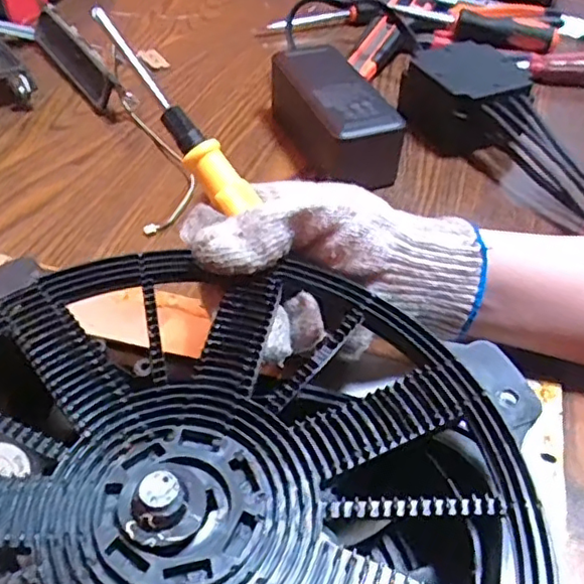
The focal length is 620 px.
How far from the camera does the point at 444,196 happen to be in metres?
0.44

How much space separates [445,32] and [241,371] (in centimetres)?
47.0

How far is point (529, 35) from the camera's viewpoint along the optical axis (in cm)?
55.4

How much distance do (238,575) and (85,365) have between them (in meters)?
0.10

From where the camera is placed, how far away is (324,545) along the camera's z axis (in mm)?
195

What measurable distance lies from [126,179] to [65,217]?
5.3cm

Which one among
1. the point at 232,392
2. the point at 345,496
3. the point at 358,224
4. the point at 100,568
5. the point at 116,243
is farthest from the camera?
the point at 116,243

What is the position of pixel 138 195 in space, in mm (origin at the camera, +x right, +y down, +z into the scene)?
(-107, -67, 433)

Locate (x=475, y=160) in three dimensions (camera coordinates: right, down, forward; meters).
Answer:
(0.140, -0.100, 0.473)

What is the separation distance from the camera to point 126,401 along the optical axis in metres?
0.23

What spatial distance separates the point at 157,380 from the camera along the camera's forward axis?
23.5 cm

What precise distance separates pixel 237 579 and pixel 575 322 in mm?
204

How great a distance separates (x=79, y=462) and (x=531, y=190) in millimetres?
349

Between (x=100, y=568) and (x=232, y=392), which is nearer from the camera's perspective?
(x=100, y=568)

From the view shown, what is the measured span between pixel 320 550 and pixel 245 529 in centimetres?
2.5

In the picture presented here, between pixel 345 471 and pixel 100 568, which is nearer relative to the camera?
pixel 100 568

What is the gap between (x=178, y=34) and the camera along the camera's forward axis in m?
0.62

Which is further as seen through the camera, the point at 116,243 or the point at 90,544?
the point at 116,243

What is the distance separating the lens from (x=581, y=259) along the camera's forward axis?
29.9 cm

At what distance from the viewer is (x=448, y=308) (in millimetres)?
295

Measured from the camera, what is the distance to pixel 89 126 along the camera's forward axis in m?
0.49

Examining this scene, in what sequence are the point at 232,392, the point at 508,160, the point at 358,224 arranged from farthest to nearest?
the point at 508,160 > the point at 358,224 > the point at 232,392

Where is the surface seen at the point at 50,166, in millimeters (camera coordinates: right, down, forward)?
(-174, -91, 452)
